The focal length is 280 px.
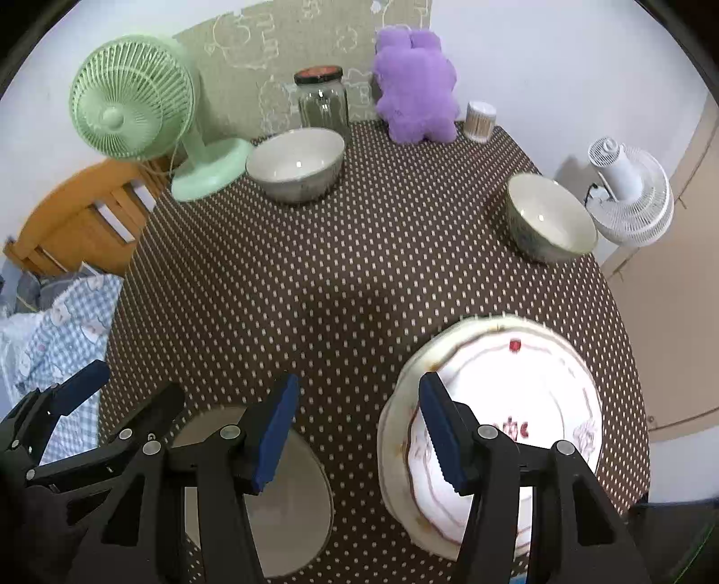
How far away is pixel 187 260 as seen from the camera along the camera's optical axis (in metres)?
0.31

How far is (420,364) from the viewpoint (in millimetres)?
199

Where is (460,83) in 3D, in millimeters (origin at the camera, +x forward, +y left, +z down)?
(376, -199, -429)

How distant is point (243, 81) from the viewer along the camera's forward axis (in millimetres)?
339

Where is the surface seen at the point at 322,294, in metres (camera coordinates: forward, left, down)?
(0.277, 0.035, -0.013)

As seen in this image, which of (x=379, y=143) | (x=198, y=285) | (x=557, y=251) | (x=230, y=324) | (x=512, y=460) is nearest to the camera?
(x=512, y=460)

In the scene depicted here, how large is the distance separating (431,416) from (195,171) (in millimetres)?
500

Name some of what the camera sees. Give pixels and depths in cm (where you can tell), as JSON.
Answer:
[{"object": "small toothpick pot", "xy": [480, 121], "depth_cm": 36.4}, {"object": "white fan", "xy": [629, 193]}, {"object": "purple plush toy", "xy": [414, 86], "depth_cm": 31.3}, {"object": "glass jar", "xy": [322, 101]}, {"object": "large pale bowl", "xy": [295, 164], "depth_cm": 33.2}, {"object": "smaller patterned bowl", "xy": [549, 223], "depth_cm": 27.5}]

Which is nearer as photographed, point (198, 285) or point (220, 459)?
point (220, 459)

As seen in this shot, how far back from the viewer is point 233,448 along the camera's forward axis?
0.223ft

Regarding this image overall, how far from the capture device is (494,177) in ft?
1.17

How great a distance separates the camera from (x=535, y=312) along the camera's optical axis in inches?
9.97

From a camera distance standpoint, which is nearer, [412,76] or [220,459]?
[220,459]

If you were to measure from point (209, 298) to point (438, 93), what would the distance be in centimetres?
43.4

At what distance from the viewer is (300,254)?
0.30 meters

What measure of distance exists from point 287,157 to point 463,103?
0.38 m

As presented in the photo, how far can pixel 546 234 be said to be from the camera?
277 mm

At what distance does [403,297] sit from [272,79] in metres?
0.45
